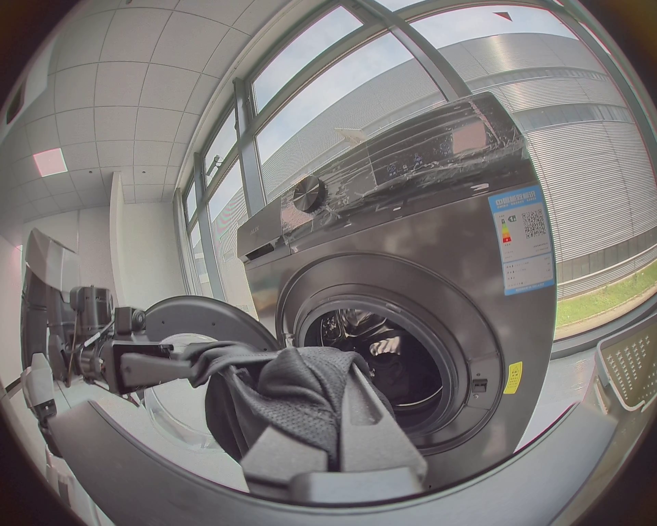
[INFO] camera-to-surface at (315,321) distance: 13.6 inches
[INFO] depth order the surface at (407,379) vs the surface at (218,221) - farther: the surface at (218,221)
[INFO] true distance the surface at (218,221) to the surface at (315,321): 96.2 inches
